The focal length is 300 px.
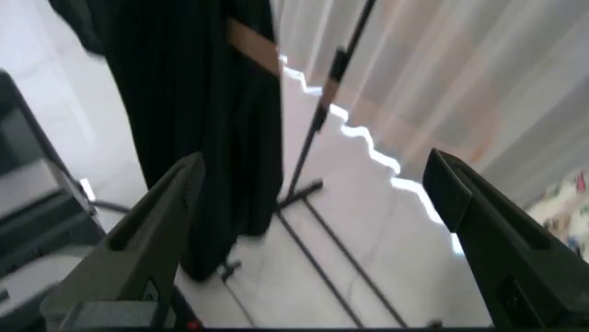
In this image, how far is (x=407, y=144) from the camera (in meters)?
1.38

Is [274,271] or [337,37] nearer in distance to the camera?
[274,271]

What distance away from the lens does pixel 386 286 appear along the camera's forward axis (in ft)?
3.89

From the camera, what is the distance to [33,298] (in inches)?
11.82

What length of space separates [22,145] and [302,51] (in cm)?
149.7

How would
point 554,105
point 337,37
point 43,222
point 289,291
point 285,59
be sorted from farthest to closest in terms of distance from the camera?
point 285,59 > point 337,37 > point 289,291 > point 554,105 > point 43,222

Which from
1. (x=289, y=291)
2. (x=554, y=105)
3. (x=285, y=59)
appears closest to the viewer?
(x=554, y=105)

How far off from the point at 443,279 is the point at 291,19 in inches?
58.73

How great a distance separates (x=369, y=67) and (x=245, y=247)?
3.157 feet

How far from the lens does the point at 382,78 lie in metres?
1.34

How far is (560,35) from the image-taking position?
0.80 metres

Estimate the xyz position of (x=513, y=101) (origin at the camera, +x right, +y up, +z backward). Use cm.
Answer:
(72.2, 20.7, -96.7)

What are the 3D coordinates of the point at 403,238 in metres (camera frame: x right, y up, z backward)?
(0.489, -0.321, -1.310)

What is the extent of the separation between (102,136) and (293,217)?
2.913 ft

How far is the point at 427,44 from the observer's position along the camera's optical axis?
1114 millimetres

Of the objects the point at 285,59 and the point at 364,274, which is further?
the point at 285,59

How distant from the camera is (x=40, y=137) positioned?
39.2cm

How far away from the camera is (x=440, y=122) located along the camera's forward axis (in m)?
1.20

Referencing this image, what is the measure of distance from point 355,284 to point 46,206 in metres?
1.07

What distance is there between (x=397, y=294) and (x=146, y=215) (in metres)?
1.26

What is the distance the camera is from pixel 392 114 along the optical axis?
1374 millimetres

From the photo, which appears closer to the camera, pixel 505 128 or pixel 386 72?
pixel 505 128

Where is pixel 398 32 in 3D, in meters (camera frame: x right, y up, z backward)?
(0.423, 0.531, -1.189)
